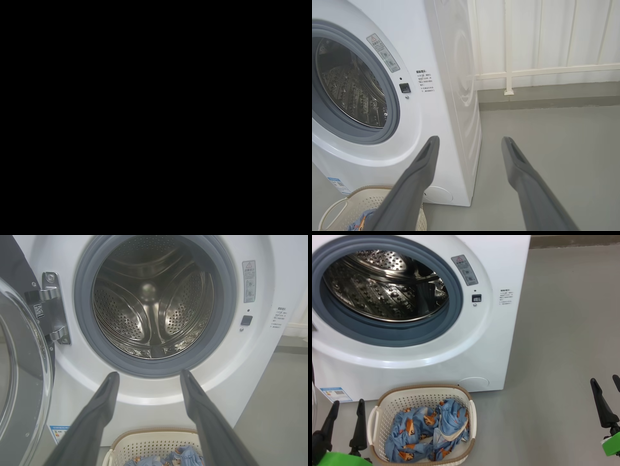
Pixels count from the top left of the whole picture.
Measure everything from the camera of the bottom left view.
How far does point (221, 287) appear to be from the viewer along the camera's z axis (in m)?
0.309

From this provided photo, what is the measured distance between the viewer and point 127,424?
446mm

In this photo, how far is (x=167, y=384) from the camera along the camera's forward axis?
414 mm

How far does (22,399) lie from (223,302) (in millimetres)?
367

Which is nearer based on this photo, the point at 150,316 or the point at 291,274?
the point at 291,274

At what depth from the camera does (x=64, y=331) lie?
0.995 feet

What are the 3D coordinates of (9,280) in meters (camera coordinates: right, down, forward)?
(-0.173, -0.084, 0.179)

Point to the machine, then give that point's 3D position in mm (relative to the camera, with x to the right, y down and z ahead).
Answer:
(149,376), at (-13, 64, 391)

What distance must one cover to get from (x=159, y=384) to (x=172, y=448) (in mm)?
221

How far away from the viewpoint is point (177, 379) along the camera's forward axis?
41.0cm

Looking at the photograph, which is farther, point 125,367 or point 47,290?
point 125,367

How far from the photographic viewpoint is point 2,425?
7.38 inches

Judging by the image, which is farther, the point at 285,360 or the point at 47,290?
the point at 285,360

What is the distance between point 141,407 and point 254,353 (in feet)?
1.010

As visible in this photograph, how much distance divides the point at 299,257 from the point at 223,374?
27.8 cm

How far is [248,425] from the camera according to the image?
626mm

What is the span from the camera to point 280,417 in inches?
26.23

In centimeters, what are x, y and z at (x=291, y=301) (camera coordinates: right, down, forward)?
(28.4, -10.1, 31.7)
